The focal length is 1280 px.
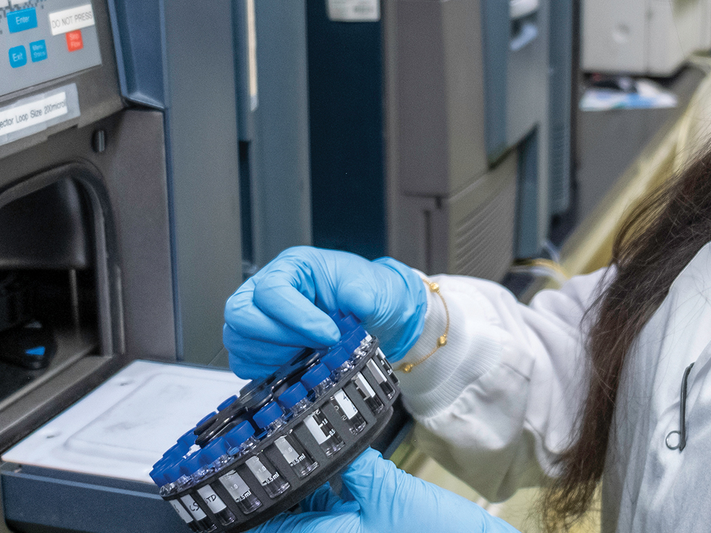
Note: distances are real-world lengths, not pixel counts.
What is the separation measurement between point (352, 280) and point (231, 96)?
0.20m

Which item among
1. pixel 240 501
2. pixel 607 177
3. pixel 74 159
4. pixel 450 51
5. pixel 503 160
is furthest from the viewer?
pixel 607 177

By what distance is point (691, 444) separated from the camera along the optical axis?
92 centimetres

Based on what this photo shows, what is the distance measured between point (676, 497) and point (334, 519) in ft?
0.81

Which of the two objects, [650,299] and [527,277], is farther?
[527,277]

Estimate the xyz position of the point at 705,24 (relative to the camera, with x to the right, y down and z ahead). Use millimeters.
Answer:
(930, -642, 3308)

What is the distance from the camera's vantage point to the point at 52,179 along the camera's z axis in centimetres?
94

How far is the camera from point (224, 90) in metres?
1.08

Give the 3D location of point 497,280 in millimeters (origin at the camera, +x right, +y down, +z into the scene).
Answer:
(202, 20, 1815)

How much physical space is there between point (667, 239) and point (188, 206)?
0.42m

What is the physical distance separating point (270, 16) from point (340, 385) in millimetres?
470

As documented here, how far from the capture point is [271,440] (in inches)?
30.7

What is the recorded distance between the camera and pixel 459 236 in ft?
5.22

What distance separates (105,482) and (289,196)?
445 mm

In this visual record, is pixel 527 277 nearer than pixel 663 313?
No

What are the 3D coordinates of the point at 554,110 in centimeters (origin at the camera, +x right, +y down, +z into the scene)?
(32, -25, 201)

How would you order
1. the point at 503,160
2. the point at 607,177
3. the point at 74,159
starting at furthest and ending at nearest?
1. the point at 607,177
2. the point at 503,160
3. the point at 74,159

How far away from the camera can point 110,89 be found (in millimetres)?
974

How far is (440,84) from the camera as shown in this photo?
1481 mm

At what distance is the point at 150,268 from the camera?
104cm

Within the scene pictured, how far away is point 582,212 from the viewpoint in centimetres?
219

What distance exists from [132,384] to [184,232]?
12cm

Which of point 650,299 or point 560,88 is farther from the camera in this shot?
point 560,88
